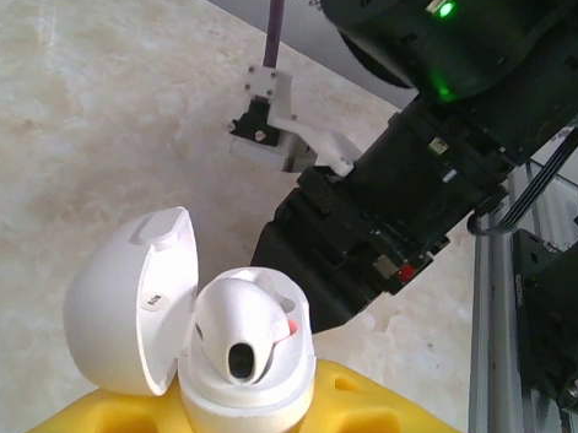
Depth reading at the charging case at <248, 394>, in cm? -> 6.4 cm.
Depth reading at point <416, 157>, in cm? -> 22.1 cm.
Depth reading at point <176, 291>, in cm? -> 7.5 cm.
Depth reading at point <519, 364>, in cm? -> 37.6 cm.
